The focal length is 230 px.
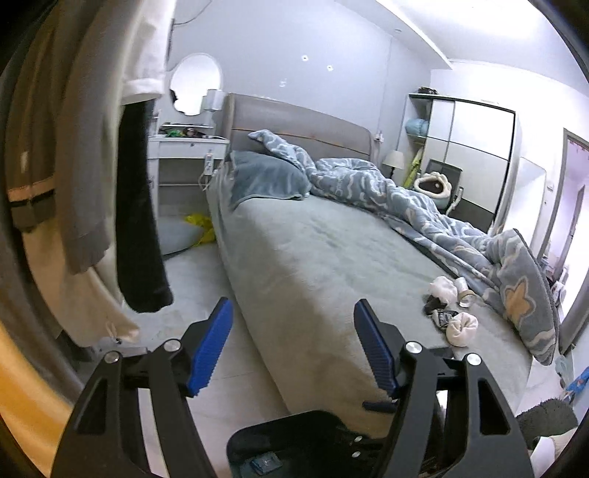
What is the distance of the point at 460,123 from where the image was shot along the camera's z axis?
1.724 metres

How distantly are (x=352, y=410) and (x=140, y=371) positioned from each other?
367mm

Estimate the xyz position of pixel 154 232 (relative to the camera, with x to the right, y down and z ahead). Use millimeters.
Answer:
(-300, -24, 426)

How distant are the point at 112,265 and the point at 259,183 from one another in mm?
822

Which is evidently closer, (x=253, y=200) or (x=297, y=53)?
(x=253, y=200)

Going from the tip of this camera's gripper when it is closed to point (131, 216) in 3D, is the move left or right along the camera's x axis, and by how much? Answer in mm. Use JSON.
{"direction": "left", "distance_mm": 325}

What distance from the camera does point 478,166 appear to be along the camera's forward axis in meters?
1.637

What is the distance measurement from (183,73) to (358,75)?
1.770 metres

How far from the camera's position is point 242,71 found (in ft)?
4.763

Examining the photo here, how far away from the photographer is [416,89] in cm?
225.1

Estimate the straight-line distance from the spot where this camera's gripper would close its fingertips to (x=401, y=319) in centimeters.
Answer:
34.8

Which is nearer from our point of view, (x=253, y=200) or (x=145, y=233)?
(x=145, y=233)

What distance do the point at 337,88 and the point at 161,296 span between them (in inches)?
91.68

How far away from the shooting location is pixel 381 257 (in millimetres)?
640

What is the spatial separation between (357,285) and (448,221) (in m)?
0.960

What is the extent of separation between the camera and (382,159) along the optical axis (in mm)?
2481

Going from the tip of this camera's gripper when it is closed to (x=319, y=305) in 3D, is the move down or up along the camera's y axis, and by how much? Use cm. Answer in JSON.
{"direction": "down", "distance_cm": 9.0}

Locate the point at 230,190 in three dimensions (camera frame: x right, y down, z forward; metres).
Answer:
(-0.306, -0.264, 1.081)

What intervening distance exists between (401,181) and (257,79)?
7.095 feet

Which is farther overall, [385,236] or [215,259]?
[215,259]

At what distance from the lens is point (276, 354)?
0.543 meters

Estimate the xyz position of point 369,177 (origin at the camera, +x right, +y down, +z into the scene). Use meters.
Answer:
(0.411, -0.355, 1.124)

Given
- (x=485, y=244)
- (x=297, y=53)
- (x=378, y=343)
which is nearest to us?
(x=378, y=343)

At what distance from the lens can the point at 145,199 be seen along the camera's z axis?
0.383m

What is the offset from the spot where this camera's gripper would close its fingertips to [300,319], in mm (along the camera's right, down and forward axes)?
(19, 128, 336)

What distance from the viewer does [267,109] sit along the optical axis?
159.8 centimetres

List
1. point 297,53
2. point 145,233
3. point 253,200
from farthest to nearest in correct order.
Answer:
point 297,53 → point 253,200 → point 145,233
